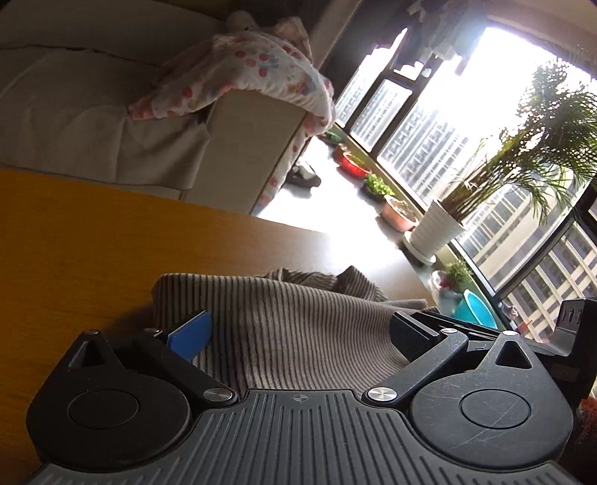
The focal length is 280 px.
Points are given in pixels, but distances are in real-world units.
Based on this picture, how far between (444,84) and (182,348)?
296.3 cm

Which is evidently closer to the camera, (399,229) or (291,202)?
(291,202)

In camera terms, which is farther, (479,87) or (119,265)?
(479,87)

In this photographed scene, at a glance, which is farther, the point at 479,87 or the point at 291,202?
the point at 479,87

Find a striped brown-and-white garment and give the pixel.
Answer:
(299, 321)

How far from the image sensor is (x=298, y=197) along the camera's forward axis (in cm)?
164.5

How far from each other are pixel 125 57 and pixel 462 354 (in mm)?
1355

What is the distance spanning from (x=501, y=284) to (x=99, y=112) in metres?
2.414

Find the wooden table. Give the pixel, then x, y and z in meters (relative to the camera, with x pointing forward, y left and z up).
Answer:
[74,242], at (0.165, 0.174, 0.004)

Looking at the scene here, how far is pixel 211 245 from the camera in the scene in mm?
241

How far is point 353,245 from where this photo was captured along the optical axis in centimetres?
36.2

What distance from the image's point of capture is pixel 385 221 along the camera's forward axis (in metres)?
2.060

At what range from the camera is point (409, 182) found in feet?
8.508

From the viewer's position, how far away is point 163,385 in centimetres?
6.1

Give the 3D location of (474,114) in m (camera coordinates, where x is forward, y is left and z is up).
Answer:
(1.901, -1.538, 1.165)

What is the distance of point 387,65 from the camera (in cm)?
269.7

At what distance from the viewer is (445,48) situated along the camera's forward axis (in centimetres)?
151.6

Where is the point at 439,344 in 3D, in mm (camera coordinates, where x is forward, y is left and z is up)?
(88, -51, -35)

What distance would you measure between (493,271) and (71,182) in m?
2.344
